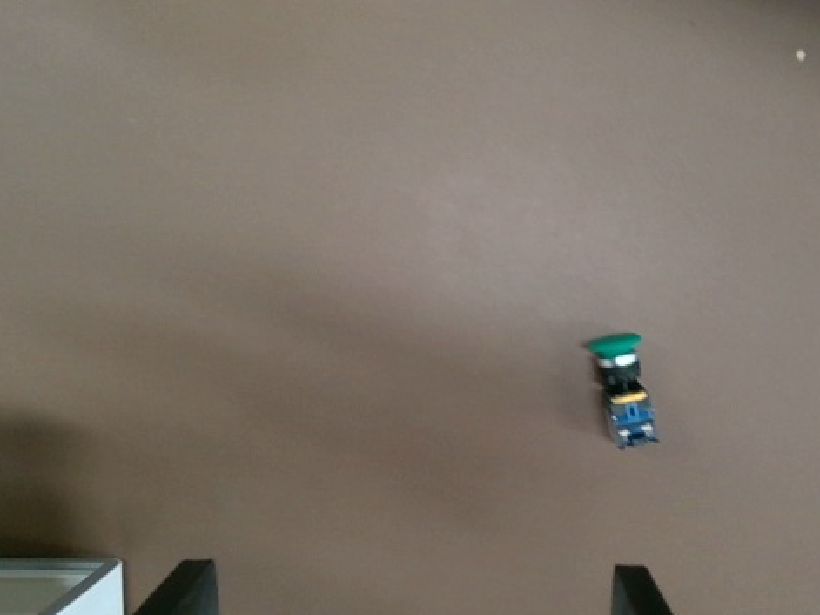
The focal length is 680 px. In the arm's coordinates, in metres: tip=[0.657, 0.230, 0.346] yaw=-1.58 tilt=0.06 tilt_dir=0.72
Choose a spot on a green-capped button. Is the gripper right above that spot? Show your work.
Green-capped button: pixel (622, 387)
Going straight down, the gripper lands at: (465, 382)
Gap right in the picture ≈ 0.113 m
Gap up in the picture ≈ 0.000 m
Picture right, in the arm's axes = (cos(yaw), sin(yaw)) = (cos(-1.58), sin(-1.58)) = (-0.009, -1.000)
Picture up, in the arm's axes = (-sin(yaw), cos(yaw)) = (1.000, -0.009)
Move = gap right × picture right + gap up × picture up = 0.113 × (-0.009, -1.000) + 0.000 × (1.000, -0.009) = (-0.001, -0.113) m
New position = tip + move = (0.657, 0.230) + (-0.001, -0.113) = (0.656, 0.117) m
Distance to move = √((-0.001)² + (-0.113)²) = 0.113 m
Lined up (within 0.02 m)? 0.113 ≥ 0.02, so no
